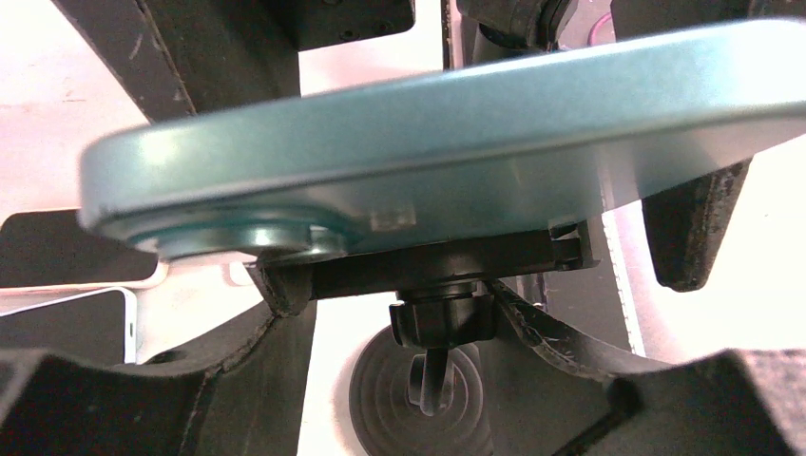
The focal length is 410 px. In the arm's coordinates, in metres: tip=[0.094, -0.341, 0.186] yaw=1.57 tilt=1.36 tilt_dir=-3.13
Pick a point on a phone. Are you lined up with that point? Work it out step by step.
Phone: pixel (82, 325)
Where the gripper would land if it went straight down: (410, 361)
Offset right in the image ≈ -0.251 m
Offset up in the image ≈ 0.025 m
Image right, in the arm's axes = (cos(yaw), sin(yaw)) = (cos(1.57), sin(1.57)) = (0.001, 1.000)
Image up, in the arm's axes = (-sin(yaw), cos(yaw)) = (-1.000, 0.001)
Move = offset right * image right + offset up * image up = -0.251 * (0.001, 1.000) + 0.025 * (-1.000, 0.001) = (-0.025, -0.251) m
Goal = tip + move = (0.094, -0.341) + (-0.025, -0.251) = (0.069, -0.592) m
Length of the move = sqrt((-0.025)^2 + (-0.251)^2) = 0.252 m
Lined up (within 0.02 m)? 0.252 >= 0.02, so no
